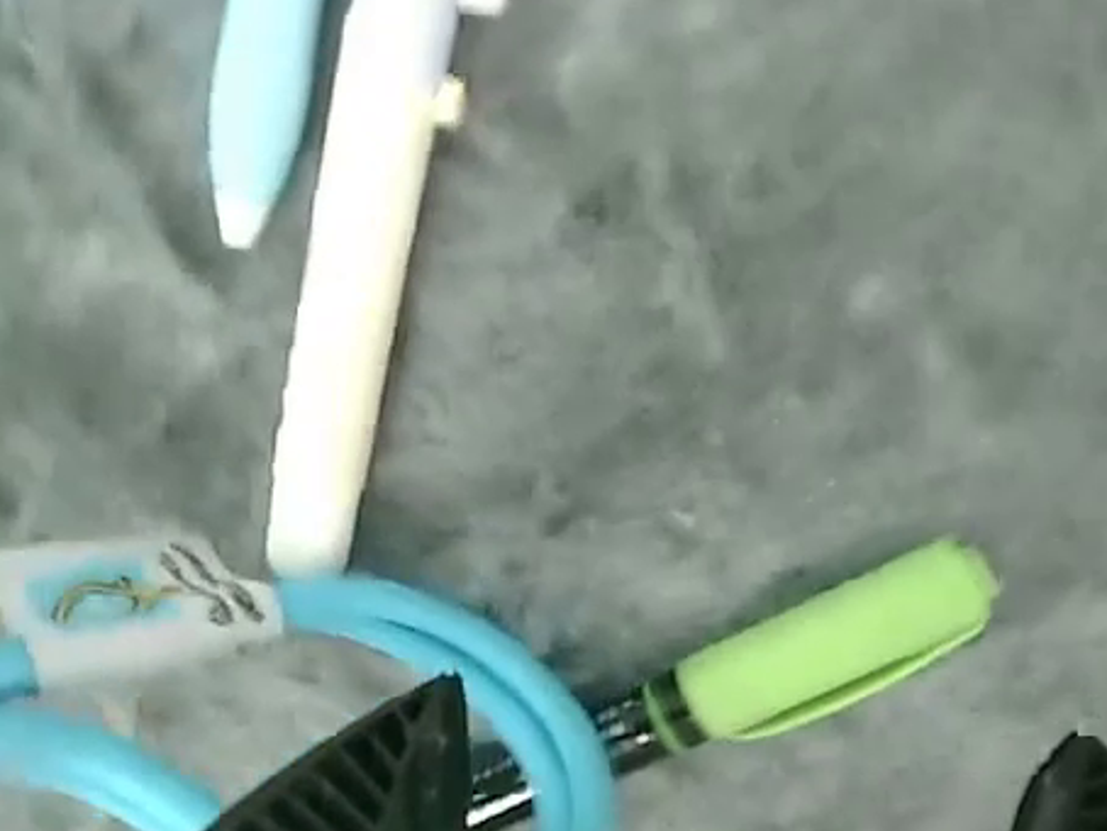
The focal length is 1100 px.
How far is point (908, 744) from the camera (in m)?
0.15
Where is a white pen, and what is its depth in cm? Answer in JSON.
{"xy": [364, 276], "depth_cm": 13.7}
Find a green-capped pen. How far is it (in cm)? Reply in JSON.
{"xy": [825, 651], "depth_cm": 14.4}
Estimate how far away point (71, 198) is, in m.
0.14
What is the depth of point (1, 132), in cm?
13.9
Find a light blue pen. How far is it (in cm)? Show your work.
Location: (269, 81)
Edge pixels: (211, 91), (308, 106)
Apparent span = √((308 - 211)² + (106 - 91)²) = 98 px
Actual span ≈ 1.2 cm
Distance from the camera = focal length × actual span / apparent span = 1100 × 1.2 / 98 = 13.5 cm
